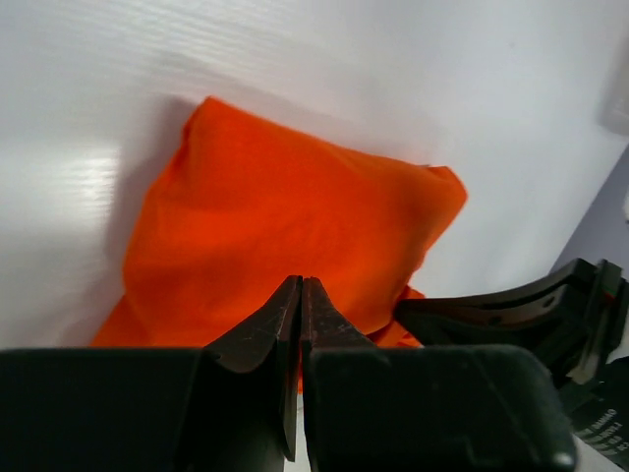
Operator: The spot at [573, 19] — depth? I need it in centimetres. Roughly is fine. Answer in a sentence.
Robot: It's roughly 31 cm from the lens.
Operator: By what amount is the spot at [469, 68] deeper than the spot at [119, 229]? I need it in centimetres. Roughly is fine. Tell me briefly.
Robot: Around 9 cm, I think.
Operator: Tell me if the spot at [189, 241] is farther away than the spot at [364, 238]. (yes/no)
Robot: no
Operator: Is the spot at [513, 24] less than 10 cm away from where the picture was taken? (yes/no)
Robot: no
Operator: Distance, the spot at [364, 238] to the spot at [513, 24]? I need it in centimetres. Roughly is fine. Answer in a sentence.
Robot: They're about 20 cm apart.
